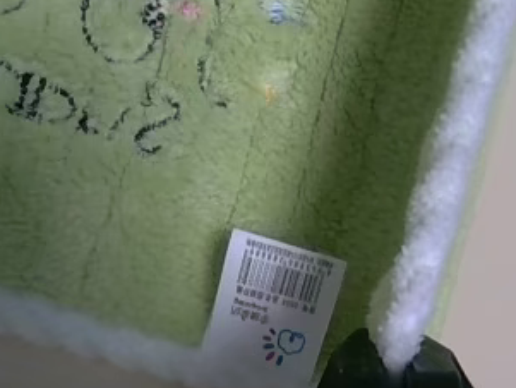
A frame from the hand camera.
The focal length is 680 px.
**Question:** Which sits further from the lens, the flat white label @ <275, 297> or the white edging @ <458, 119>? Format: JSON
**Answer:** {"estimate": "flat white label"}

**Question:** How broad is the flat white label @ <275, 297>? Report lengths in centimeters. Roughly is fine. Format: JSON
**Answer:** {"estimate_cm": 2}

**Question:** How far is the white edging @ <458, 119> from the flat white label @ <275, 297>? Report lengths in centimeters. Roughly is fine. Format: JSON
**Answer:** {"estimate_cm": 5}

